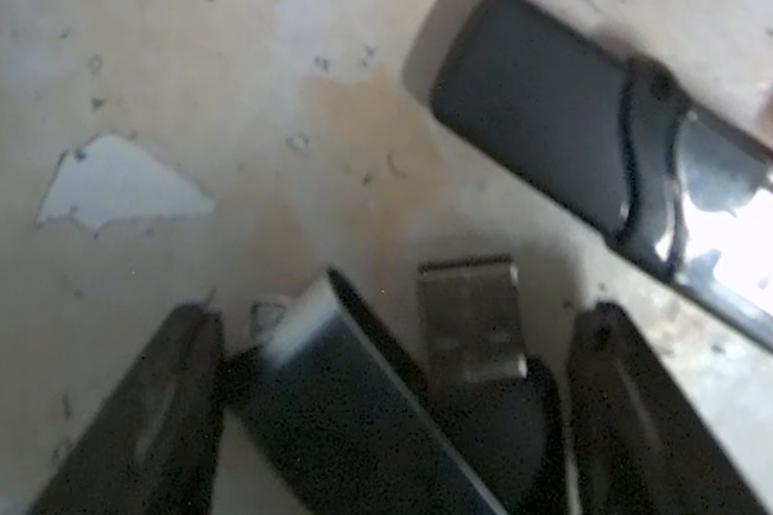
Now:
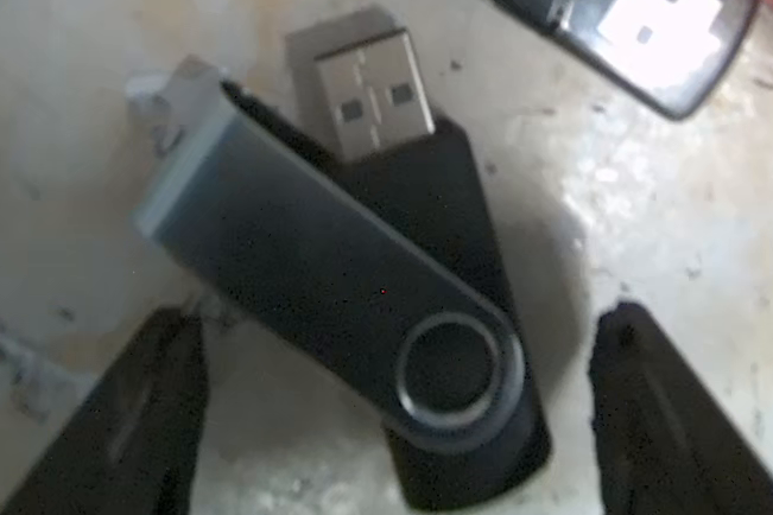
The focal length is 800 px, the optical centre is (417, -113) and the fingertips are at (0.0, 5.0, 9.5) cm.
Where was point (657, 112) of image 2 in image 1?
out of view
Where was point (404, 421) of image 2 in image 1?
out of view
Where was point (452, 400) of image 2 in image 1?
out of view
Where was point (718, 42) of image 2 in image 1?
out of view
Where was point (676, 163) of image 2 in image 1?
out of view
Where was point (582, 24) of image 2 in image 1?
[697, 270]
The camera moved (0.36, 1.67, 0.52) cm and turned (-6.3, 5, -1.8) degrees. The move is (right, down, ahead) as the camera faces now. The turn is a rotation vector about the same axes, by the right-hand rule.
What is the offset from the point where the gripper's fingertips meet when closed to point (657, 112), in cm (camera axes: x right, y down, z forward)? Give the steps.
In image 1: out of view, so can't triangulate
Estimated depth ≈ 9.4 cm
Right of the camera ≈ 2.8 cm
Down from the camera ≈ 2.5 cm
From the fingertips = (right, down, depth) - fingertips = (2.8, 2.5, 9.4) - (0.0, 5.0, 9.5) = (2.8, -2.5, -0.1) cm
If I closed now, would that point be between the fingertips? no
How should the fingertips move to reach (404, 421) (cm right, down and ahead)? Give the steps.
In image 1: out of view, so can't triangulate
Estimated depth ≈ 8.8 cm
Right of the camera ≈ -0.1 cm
Down from the camera ≈ 5.5 cm
From the fingertips = (right, down, depth) - fingertips = (-0.1, 5.5, 8.8) - (0.0, 5.0, 9.5) = (-0.1, 0.5, -0.7) cm
If I closed now, would that point be between the fingertips? yes
